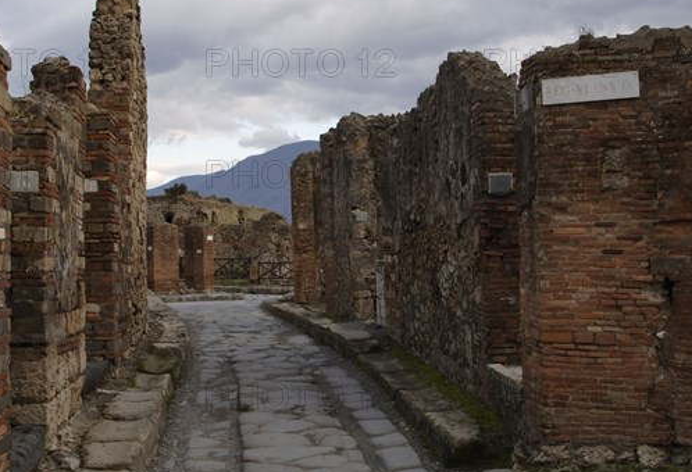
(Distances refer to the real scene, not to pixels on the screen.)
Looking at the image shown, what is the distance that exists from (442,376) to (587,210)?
3.44 meters

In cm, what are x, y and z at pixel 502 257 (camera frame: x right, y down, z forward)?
(146, 20, 719)

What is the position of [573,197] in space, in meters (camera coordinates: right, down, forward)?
(1.70, -0.29, 5.73)

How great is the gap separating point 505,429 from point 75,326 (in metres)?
3.82

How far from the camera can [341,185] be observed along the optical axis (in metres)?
14.9

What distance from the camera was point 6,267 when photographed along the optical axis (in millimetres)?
4830

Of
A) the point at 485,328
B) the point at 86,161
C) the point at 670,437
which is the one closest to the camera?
the point at 670,437

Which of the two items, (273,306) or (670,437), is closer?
(670,437)

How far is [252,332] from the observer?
47.6 ft

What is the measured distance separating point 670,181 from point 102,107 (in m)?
7.39

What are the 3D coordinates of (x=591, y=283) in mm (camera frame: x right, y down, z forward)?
(1809, 353, 5683)

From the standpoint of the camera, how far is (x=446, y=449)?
6215 mm

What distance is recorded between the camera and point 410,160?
10.4 metres

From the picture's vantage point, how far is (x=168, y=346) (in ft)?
33.3

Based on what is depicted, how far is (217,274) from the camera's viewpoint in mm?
35765

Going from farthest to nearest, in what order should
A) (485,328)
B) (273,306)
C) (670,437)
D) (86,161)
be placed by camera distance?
(273,306), (86,161), (485,328), (670,437)

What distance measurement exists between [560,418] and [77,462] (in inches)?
139

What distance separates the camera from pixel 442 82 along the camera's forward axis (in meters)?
8.58

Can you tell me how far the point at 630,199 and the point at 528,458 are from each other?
6.82ft

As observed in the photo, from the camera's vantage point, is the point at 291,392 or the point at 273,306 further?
the point at 273,306

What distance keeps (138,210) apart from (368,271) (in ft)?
14.7

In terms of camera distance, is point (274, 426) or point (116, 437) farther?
point (274, 426)

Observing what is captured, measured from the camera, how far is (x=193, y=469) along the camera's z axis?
20.7ft
